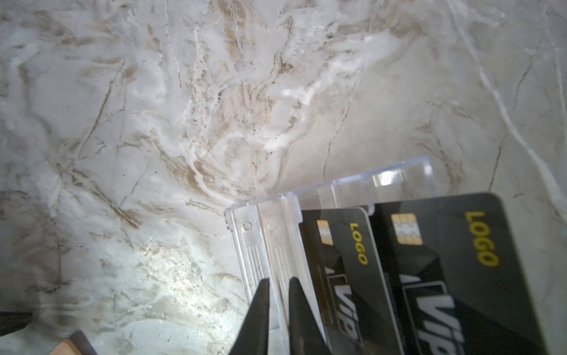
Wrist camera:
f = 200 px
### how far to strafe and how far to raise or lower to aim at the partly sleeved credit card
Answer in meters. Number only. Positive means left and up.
[-0.051, +0.025]

